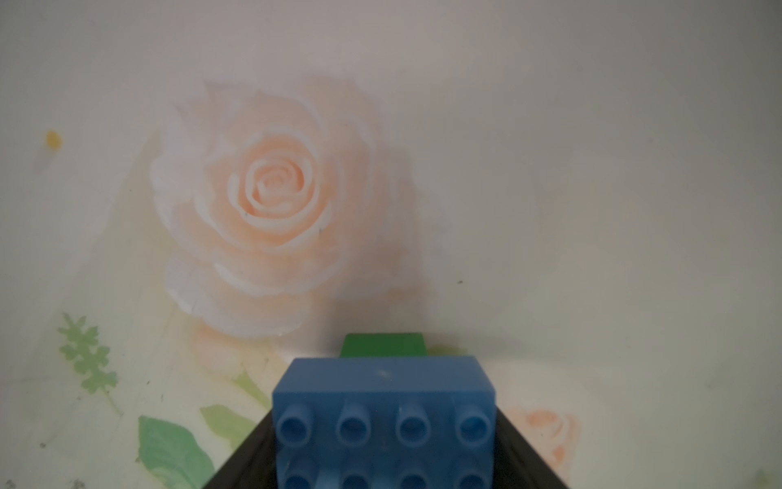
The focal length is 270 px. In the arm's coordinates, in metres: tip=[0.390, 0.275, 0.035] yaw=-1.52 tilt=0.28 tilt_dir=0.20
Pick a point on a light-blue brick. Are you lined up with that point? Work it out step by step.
Light-blue brick: pixel (383, 406)
Where the gripper would land: (385, 411)
Error right in the picture ≈ 0.000 m
Error up in the picture ≈ 0.016 m
Picture right, in the arm's axes = (cos(yaw), sin(yaw)) = (cos(-1.52), sin(-1.52)) = (0.051, -0.999)
Picture up, in the arm's axes = (-sin(yaw), cos(yaw)) = (0.999, 0.051)
Move = error right × picture right + error up × picture up = 0.000 × (0.051, -0.999) + 0.016 × (0.999, 0.051) = (0.016, 0.001) m
Goal = tip + move = (0.390, 0.275) + (0.016, 0.001) = (0.406, 0.276) m
Distance to move = √(0.016² + 0.001²) = 0.016 m
Lined up (within 0.02 m)? 0.016 < 0.02, so yes
